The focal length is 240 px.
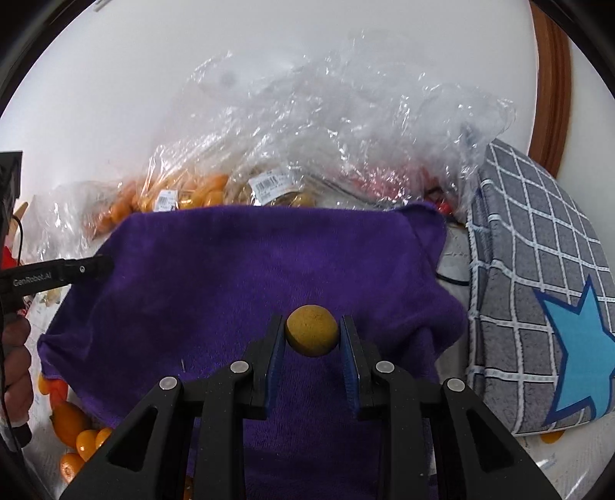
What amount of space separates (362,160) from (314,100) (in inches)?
3.62

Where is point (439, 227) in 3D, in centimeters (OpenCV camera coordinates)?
(11.4, -3.1, 18.8)

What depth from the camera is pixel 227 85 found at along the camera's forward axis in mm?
244

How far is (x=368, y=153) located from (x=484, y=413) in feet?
0.778

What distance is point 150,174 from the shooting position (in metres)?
0.289

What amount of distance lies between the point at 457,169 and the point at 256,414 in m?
0.225

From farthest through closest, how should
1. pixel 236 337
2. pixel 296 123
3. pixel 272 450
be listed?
pixel 296 123
pixel 236 337
pixel 272 450

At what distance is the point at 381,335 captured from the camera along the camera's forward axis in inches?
5.22

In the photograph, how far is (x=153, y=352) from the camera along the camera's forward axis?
0.471ft

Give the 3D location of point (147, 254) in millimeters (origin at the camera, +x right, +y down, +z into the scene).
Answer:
(-187, -9, 223)

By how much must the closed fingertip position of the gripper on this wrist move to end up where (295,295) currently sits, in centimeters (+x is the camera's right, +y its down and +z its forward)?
(-1.4, -1.1, 4.7)

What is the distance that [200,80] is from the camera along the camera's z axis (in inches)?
8.90

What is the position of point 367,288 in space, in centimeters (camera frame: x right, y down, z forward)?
(4.1, 1.9, 17.0)

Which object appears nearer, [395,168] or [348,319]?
[348,319]

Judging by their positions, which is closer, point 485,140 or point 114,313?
point 485,140

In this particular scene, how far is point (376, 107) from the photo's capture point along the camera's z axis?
18.6 cm

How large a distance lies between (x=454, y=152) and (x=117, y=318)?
34.2 centimetres

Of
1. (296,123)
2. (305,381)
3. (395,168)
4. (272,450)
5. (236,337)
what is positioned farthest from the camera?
(296,123)

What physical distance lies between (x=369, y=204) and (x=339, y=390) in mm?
171

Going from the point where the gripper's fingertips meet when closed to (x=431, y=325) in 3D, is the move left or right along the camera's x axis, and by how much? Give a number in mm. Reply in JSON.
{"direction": "right", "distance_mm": 64}

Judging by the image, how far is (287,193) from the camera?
245mm

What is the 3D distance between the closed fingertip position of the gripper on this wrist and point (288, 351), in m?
0.029

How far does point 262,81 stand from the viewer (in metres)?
0.250

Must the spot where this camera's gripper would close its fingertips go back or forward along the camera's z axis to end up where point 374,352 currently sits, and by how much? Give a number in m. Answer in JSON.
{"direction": "back", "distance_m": 0.040}

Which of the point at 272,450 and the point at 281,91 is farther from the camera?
the point at 281,91

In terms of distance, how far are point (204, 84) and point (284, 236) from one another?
254 millimetres

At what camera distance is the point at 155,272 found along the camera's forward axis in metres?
0.205
